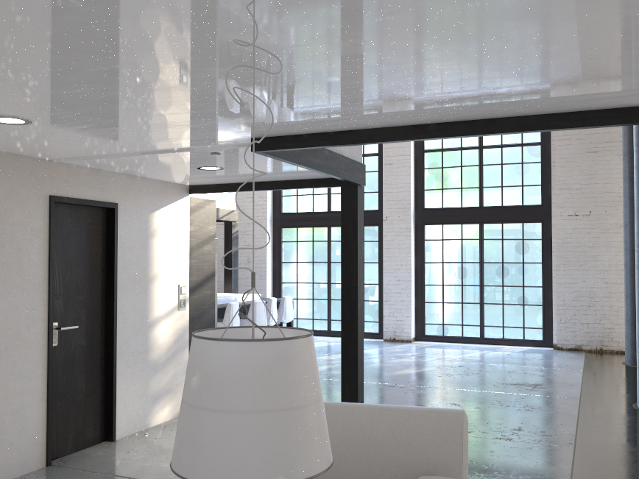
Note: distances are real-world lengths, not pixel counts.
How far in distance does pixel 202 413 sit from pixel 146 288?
452cm

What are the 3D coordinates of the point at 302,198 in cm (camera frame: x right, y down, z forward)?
(-36, -85, 1343)

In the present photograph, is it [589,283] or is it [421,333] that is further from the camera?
[421,333]

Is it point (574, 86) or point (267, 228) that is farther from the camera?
point (267, 228)

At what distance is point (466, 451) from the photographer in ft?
10.2

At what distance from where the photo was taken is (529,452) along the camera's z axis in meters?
5.21

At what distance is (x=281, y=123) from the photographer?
3.59 m

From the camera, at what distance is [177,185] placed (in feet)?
21.0

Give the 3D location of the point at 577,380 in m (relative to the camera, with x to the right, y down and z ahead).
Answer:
(3.27, 1.79, 8.28)

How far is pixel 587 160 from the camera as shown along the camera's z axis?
36.2 feet

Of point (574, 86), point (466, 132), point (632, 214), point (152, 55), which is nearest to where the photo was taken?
point (152, 55)

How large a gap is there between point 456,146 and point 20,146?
30.1ft

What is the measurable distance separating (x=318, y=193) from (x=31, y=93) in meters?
10.4

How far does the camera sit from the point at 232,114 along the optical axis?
3.37 meters

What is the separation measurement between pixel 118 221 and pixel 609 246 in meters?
8.40

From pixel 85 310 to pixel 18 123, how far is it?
2117 mm

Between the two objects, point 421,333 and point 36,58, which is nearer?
point 36,58

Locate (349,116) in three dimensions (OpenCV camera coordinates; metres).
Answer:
(0.16, -0.64, 3.43)

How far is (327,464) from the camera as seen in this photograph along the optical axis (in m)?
1.69

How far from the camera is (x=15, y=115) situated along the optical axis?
3.39 metres

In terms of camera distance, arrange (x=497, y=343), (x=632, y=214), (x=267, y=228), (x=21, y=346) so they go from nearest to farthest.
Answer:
(x=21, y=346), (x=632, y=214), (x=497, y=343), (x=267, y=228)

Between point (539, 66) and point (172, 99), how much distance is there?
1.63 m

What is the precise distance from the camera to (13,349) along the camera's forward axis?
4571 mm
